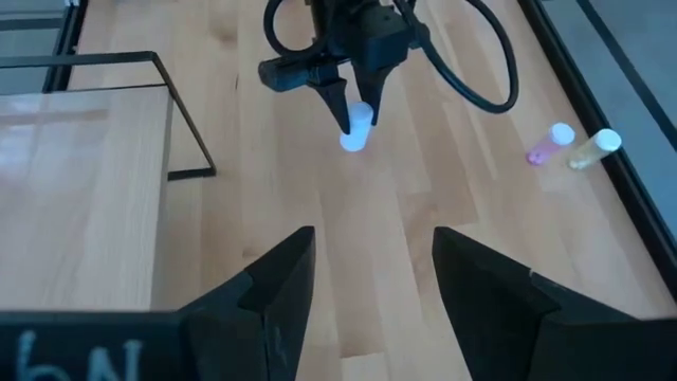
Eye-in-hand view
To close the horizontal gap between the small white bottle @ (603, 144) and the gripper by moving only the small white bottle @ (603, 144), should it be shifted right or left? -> Left.
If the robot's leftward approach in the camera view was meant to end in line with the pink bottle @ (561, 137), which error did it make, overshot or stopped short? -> Overshot.
